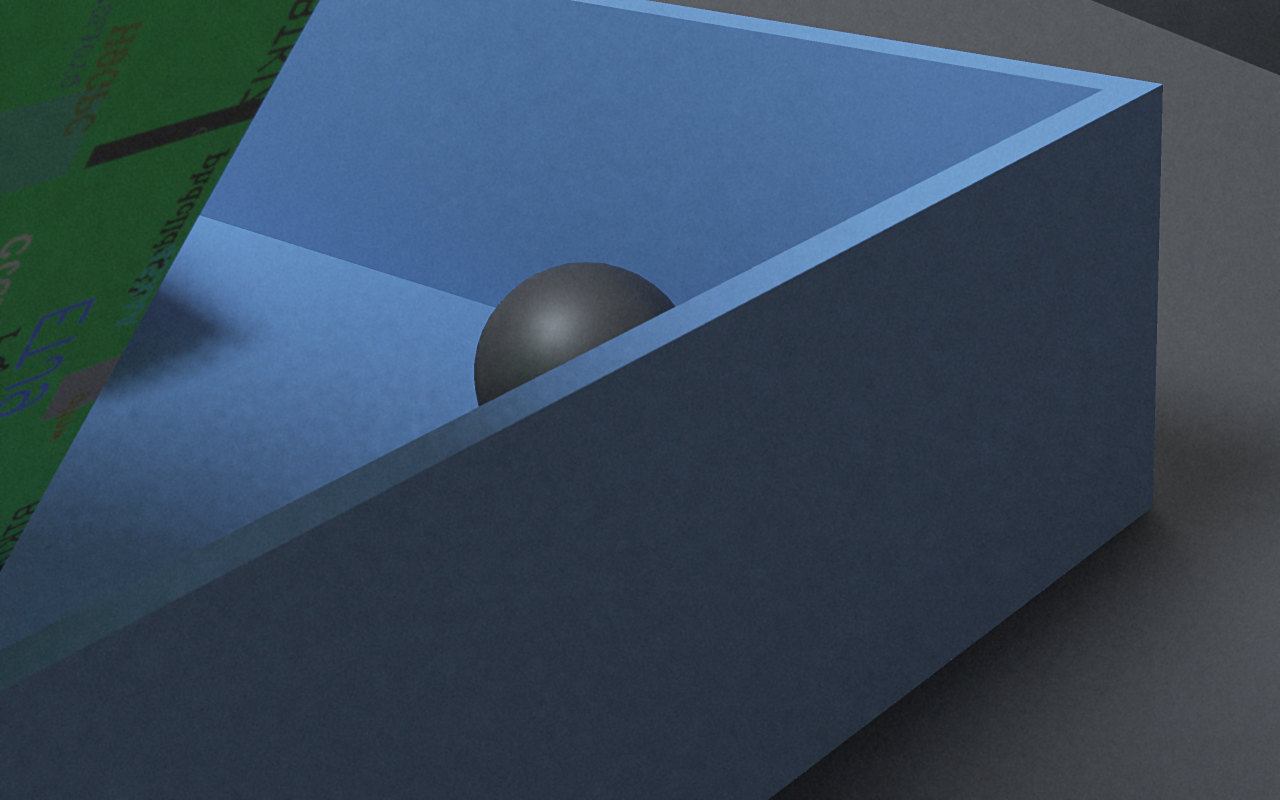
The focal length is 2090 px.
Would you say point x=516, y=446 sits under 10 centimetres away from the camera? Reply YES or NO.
NO.
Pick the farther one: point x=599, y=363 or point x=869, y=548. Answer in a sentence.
Seen from the camera, of point x=599, y=363 and point x=869, y=548 the further one is point x=869, y=548.
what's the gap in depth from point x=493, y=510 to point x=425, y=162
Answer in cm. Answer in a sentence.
Point x=425, y=162 sits deeper in the scene than point x=493, y=510, by 21 centimetres.
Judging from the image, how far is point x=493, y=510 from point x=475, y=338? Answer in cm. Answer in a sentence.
The real-world distance between point x=493, y=510 and point x=475, y=338 is approximately 20 centimetres.
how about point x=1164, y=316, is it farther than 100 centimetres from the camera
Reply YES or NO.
NO.
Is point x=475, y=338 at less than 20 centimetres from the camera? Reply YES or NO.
NO.
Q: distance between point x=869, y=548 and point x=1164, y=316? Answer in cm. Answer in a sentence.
The segment joining point x=869, y=548 and point x=1164, y=316 has a length of 16 centimetres.
